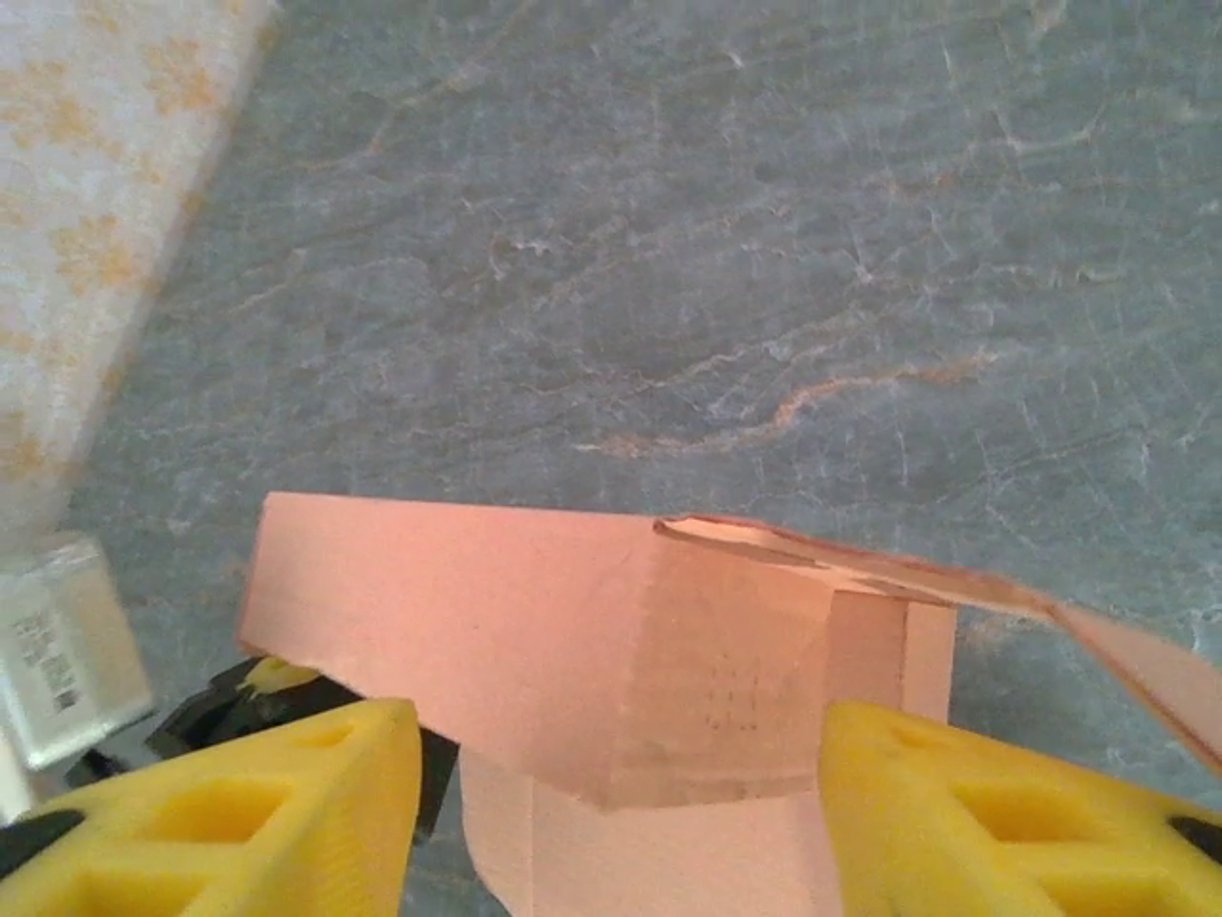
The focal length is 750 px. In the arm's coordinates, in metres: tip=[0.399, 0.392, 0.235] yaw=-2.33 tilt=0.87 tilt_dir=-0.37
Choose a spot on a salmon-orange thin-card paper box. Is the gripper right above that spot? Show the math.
Salmon-orange thin-card paper box: at (631, 673)
Where the gripper would land: (641, 732)
Offset right in the picture ≈ -0.001 m
Offset up in the picture ≈ 0.008 m
Picture right, in the arm's axes = (cos(yaw), sin(yaw)) = (cos(-2.33), sin(-2.33)) = (-0.688, -0.725)
Picture up, in the arm's axes = (-sin(yaw), cos(yaw)) = (0.725, -0.688)
Move = offset right * picture right + offset up * picture up = -0.001 * (-0.688, -0.725) + 0.008 * (0.725, -0.688) = (0.006, -0.005) m
Target = tip + move = (0.399, 0.392) + (0.006, -0.005) = (0.405, 0.387) m
Length of the move = sqrt(0.006^2 + (-0.005)^2) = 0.008 m
Lined up (within 0.02 m)? 0.008 < 0.02, so yes
